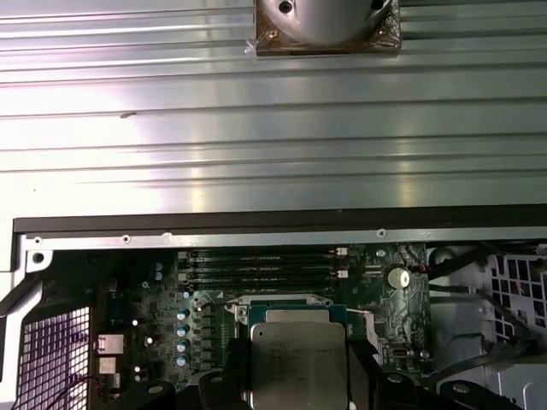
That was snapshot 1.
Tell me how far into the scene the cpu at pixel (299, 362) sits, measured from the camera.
142 millimetres.
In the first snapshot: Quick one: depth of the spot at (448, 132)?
359 millimetres.
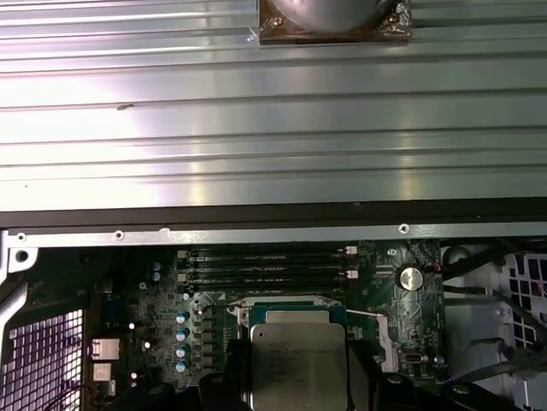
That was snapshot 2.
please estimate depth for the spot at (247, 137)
346 millimetres.
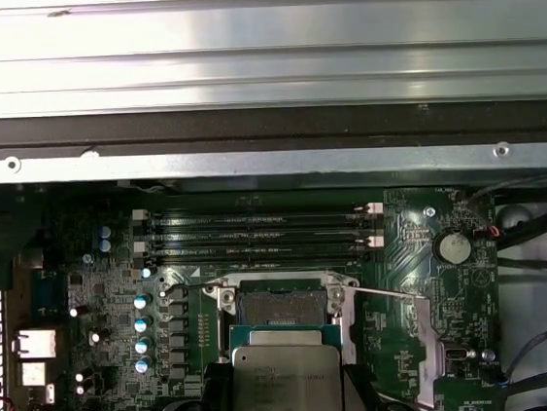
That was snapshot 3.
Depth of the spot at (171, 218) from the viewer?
252 millimetres.
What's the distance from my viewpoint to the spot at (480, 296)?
254 millimetres.
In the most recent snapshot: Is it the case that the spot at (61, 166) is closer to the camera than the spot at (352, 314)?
Yes.
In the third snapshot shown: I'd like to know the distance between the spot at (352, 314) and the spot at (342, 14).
213 millimetres.
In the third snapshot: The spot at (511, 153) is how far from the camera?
108 millimetres.
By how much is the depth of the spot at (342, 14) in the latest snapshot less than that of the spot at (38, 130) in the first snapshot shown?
87 millimetres.
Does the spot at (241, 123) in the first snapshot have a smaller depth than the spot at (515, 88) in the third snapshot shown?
No.
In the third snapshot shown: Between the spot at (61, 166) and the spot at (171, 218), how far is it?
147 millimetres.
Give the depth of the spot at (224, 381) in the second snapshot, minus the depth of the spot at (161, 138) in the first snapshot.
-265 millimetres.
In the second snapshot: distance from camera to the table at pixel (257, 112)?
349 millimetres.
